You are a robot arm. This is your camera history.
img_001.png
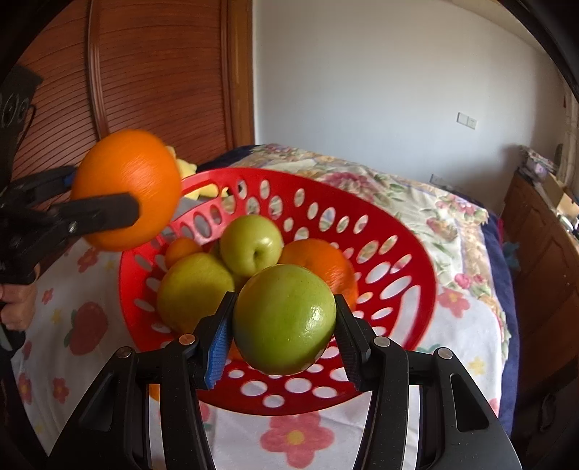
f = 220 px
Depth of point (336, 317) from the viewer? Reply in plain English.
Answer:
Its depth is about 9.5cm.
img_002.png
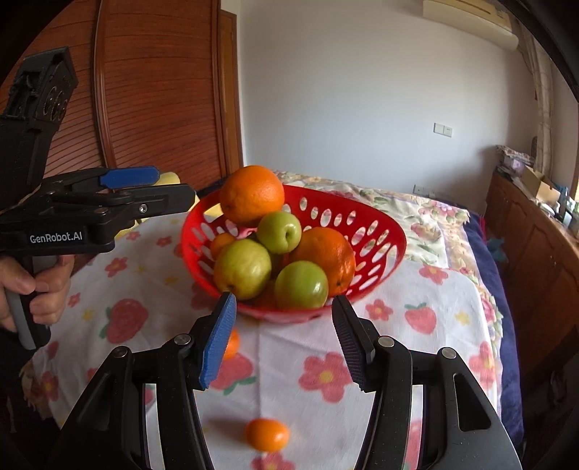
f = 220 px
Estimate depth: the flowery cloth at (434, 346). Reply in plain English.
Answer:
I'd estimate 19.3cm.
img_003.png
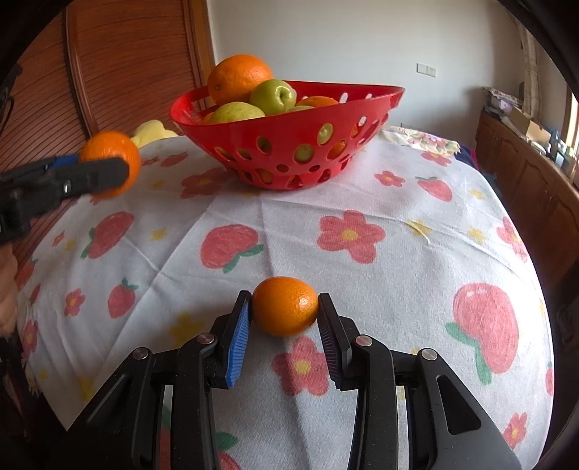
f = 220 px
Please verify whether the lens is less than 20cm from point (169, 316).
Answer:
Yep
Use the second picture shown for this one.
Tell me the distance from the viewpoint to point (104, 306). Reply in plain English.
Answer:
The camera is 24.1cm from point (104, 306).
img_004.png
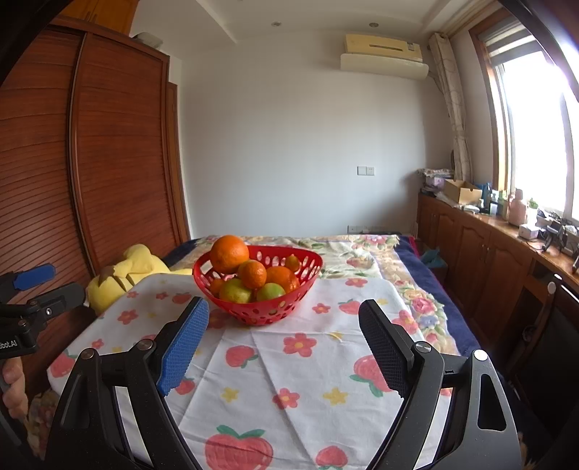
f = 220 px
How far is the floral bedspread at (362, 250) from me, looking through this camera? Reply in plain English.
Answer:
The camera is 130.6cm from the floral bedspread at (362, 250).
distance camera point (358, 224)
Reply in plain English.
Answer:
Roughly 219.2cm.
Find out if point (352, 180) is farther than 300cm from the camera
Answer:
Nope
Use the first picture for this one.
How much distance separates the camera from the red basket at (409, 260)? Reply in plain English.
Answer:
The depth is 15.5cm.
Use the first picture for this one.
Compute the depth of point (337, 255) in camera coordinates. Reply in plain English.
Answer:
About 17.1cm from the camera.
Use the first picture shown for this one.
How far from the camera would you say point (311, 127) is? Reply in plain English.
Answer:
It's about 187.5cm away.
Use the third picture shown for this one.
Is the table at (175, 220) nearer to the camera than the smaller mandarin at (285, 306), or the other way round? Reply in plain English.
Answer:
The smaller mandarin is nearer.
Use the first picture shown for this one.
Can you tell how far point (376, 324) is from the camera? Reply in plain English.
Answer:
It's about 14.5cm away.
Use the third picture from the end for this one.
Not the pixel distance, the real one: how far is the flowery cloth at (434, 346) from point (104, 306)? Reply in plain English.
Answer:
Roughly 44.6cm in a straight line.
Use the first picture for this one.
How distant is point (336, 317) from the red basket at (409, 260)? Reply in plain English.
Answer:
About 9.8cm, straight-line.
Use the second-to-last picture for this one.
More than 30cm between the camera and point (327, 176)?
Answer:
Nope
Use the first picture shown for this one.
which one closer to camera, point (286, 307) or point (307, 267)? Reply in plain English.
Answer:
Closer: point (286, 307)
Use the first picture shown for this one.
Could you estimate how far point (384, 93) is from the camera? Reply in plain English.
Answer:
Looks like 135.8cm.
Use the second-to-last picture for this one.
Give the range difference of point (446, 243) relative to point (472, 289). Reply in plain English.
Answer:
I'd say 3.4cm.
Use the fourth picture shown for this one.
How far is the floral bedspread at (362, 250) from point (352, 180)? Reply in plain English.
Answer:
I'd say 100.0cm.
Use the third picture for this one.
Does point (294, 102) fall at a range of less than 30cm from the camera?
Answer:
Yep
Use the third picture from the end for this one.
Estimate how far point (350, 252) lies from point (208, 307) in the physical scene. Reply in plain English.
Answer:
My estimate is 18.4cm.
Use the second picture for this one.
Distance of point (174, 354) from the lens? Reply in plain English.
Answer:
Maybe 6.5cm.
